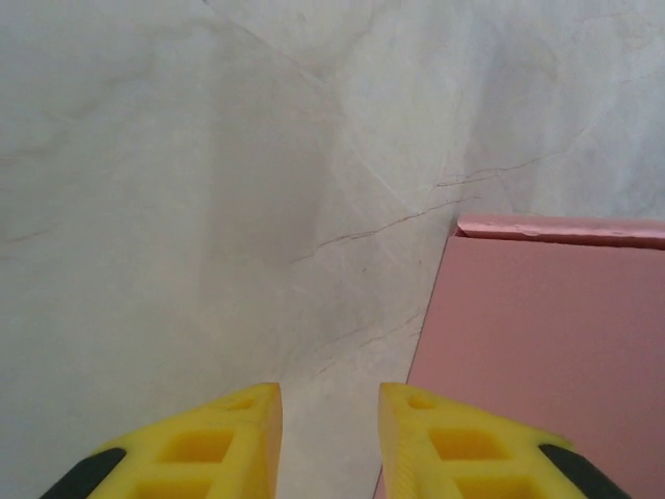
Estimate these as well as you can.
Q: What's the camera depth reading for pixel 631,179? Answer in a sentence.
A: That's 0.193 metres.
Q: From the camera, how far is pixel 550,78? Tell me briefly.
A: About 0.156 metres from the camera.
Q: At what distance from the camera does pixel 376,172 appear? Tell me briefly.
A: 0.117 metres from the camera.
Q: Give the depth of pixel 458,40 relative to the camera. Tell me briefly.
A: Roughly 0.130 metres from the viewpoint.
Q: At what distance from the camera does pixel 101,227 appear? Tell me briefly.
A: 0.083 metres from the camera.
